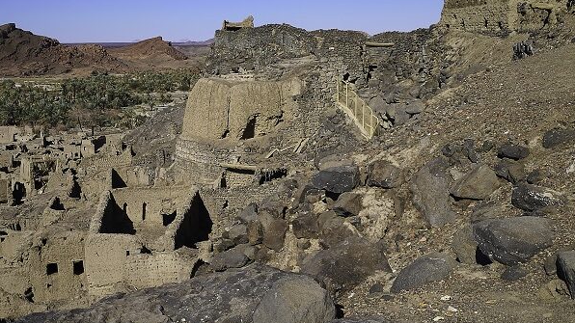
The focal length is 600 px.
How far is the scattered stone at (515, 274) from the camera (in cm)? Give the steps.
Edges: (500, 276), (527, 270)
True span ≈ 33.2 cm
Span in the image = √((527 − 500)² + (276 − 270)²) = 28 px
Depth = focal length × true span ÷ span in the image = 600 × 33.2 ÷ 28 = 711.4 cm
